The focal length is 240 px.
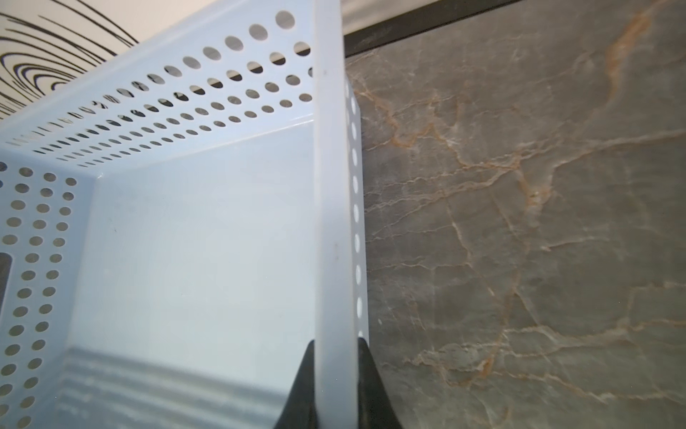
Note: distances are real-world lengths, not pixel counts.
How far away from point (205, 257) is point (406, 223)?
0.500 ft

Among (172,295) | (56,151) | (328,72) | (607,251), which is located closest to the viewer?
(328,72)

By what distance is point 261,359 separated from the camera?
6.15 inches

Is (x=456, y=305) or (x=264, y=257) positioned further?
(x=264, y=257)

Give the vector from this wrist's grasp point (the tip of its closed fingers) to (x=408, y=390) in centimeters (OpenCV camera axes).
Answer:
(3.8, 3.6, 3.1)

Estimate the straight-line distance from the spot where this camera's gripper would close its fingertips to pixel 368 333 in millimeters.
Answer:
48

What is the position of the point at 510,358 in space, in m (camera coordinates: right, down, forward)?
(0.082, 0.064, 0.113)

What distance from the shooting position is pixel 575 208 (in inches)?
4.44

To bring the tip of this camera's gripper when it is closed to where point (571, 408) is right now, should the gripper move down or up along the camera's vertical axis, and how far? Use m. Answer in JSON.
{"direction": "down", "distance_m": 0.027}

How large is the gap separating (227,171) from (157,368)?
0.153 metres

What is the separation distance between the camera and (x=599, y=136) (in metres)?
0.114

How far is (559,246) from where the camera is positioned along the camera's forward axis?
11.3cm

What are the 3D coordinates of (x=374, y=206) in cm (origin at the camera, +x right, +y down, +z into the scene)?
(2.4, -0.4, 15.0)

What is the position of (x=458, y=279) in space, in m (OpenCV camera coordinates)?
(0.065, 0.033, 0.126)

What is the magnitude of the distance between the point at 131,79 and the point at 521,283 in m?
0.236

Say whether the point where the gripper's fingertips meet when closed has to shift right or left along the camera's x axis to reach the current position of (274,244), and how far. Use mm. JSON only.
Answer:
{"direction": "left", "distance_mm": 43}

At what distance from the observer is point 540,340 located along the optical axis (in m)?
0.110

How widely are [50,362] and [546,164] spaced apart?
0.416 meters

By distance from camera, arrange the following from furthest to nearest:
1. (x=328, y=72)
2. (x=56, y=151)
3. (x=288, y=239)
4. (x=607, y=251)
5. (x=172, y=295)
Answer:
(x=56, y=151) → (x=172, y=295) → (x=288, y=239) → (x=607, y=251) → (x=328, y=72)

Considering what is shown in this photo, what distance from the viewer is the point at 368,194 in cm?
15.3

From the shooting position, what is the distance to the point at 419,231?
13.7 centimetres

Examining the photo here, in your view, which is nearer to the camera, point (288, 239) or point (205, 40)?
point (205, 40)

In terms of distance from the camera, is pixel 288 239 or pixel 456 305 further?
pixel 288 239

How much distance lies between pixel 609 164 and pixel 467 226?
65 millimetres

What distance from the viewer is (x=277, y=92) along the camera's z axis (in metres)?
0.148

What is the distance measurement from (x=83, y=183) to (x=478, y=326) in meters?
0.372

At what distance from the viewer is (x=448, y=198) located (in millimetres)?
134
